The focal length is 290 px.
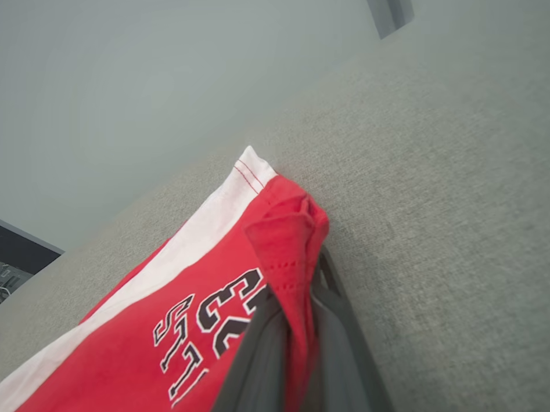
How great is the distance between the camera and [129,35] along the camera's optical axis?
493 mm

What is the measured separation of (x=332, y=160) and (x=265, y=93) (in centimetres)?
43.8

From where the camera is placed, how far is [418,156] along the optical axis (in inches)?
5.26

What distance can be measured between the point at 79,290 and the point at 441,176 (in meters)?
0.30

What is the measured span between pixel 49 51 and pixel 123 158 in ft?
0.69

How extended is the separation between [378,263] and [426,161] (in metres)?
0.06

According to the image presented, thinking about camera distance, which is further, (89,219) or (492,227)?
(89,219)

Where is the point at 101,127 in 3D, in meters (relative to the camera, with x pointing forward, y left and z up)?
(0.595, 0.335, 0.151)

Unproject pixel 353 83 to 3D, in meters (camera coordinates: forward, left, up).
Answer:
(0.218, -0.059, 0.092)

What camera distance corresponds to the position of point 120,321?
6.56 inches

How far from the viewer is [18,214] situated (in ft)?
2.40

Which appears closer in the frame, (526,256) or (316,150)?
(526,256)

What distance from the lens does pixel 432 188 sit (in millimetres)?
118

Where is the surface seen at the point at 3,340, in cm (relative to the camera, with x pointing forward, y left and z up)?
(31.0, 29.3, -14.5)

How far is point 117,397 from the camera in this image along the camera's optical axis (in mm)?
132

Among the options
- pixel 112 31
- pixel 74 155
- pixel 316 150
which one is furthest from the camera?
pixel 74 155

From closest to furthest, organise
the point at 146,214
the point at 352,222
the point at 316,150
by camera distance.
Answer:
the point at 352,222 → the point at 316,150 → the point at 146,214

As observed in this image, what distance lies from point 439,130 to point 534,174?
1.93 inches

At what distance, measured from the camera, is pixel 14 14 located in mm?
464

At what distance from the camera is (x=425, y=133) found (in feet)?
0.46

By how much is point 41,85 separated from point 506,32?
0.67m

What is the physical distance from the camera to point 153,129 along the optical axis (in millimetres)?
603
